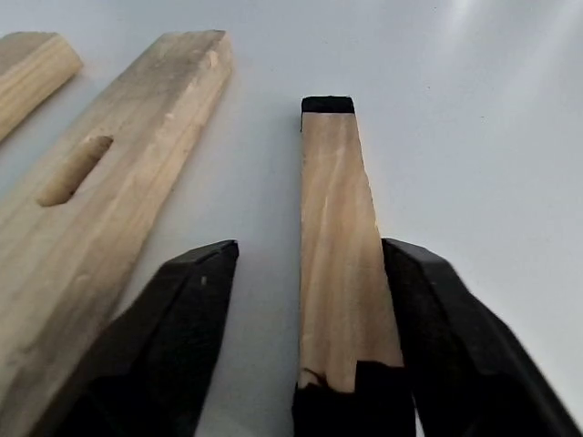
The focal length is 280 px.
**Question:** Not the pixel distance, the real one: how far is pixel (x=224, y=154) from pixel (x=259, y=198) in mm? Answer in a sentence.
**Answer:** The real-world distance between pixel (x=224, y=154) and pixel (x=259, y=198) is approximately 33 millimetres.

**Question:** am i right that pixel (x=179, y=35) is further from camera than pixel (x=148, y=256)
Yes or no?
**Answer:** yes

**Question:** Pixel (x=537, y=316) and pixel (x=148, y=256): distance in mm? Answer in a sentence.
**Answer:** Pixel (x=537, y=316) and pixel (x=148, y=256) sit about 137 millimetres from each other.

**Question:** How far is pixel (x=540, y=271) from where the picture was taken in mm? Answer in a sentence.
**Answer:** Measured from the camera, pixel (x=540, y=271) is 98 millimetres away.

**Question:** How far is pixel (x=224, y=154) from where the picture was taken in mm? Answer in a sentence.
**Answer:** The image puts pixel (x=224, y=154) at a depth of 134 millimetres.

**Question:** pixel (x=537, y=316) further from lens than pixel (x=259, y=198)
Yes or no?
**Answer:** no

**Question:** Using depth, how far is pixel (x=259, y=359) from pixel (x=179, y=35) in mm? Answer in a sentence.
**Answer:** Pixel (x=259, y=359) and pixel (x=179, y=35) are 172 millimetres apart.

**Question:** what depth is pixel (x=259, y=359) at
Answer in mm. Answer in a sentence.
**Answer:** Seen from the camera, pixel (x=259, y=359) lies at a depth of 86 millimetres.

